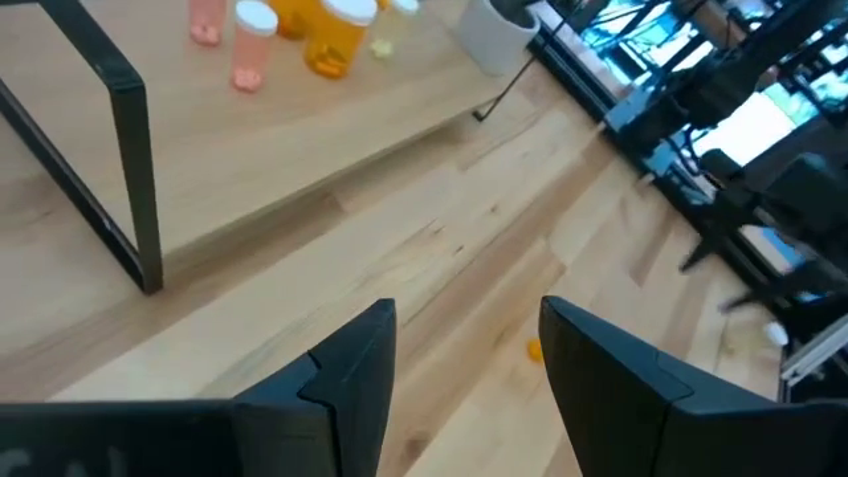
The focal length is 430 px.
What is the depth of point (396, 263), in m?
0.371
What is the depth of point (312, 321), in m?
0.312
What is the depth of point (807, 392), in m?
0.613
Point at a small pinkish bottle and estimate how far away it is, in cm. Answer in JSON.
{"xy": [255, 33], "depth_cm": 28.1}
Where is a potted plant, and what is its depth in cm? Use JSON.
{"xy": [498, 25], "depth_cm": 53.0}
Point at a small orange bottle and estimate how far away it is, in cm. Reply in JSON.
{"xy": [334, 27], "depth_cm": 33.0}
